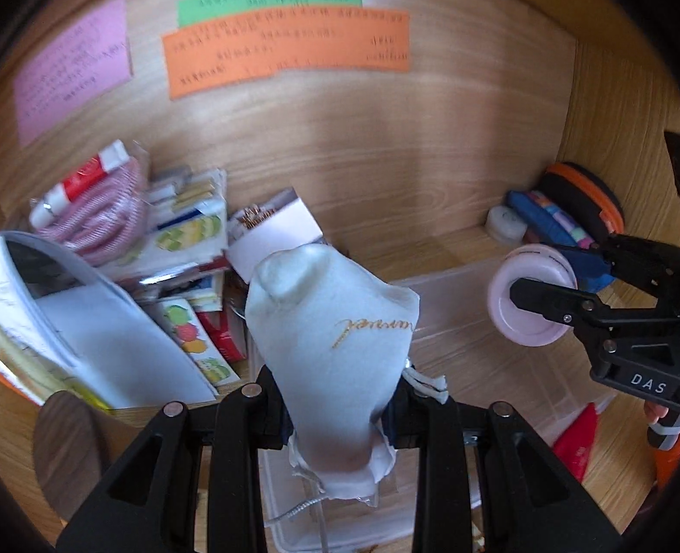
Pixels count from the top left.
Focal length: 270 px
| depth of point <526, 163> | 30.5cm |
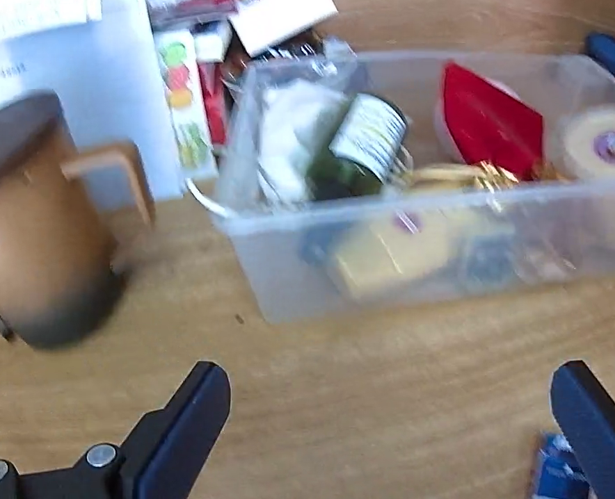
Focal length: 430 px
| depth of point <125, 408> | 18.7cm |
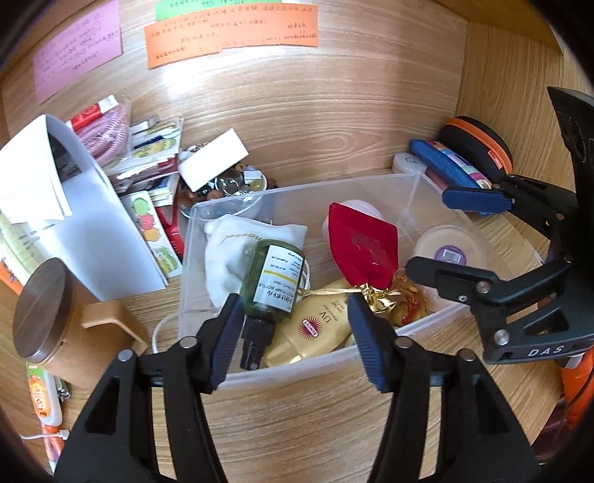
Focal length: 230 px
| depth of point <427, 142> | 33.8cm |
